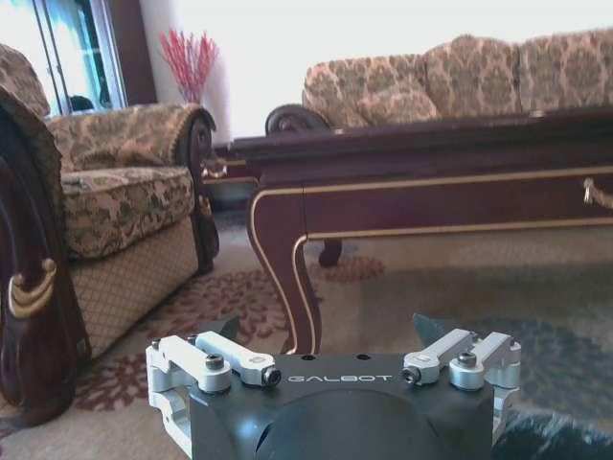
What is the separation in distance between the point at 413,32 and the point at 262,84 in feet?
3.488

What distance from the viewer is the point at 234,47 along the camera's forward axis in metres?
2.622

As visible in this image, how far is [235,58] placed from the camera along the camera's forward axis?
8.659ft

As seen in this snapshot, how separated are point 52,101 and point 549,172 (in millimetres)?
2871

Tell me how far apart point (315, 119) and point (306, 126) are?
2.31 inches

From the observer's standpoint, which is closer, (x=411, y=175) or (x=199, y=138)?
(x=411, y=175)

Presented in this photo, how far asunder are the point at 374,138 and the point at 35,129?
0.621 m

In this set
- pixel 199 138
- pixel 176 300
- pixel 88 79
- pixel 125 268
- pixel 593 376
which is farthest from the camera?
pixel 88 79

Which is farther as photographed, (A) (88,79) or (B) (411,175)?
(A) (88,79)

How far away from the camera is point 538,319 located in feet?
3.154

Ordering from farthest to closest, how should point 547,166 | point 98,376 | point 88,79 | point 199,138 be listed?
point 88,79 → point 199,138 → point 98,376 → point 547,166

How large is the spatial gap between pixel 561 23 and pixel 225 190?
7.949 feet

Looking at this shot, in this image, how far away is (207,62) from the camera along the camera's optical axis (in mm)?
2592

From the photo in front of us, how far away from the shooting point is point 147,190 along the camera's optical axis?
1.003 meters

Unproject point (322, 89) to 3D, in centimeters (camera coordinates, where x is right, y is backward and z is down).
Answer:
(8.8, -231.6, -89.4)

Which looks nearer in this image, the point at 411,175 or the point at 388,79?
the point at 411,175

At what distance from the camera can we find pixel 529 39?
2.389 m

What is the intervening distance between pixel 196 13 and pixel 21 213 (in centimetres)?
243.4

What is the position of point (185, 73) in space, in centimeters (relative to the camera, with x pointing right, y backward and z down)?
(-82.7, -253.5, -109.1)

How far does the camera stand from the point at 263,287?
1333 mm

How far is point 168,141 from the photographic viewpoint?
1285 millimetres

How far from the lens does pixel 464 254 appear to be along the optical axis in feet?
4.891

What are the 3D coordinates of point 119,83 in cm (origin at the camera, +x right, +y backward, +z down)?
(-120.2, -238.9, -96.4)
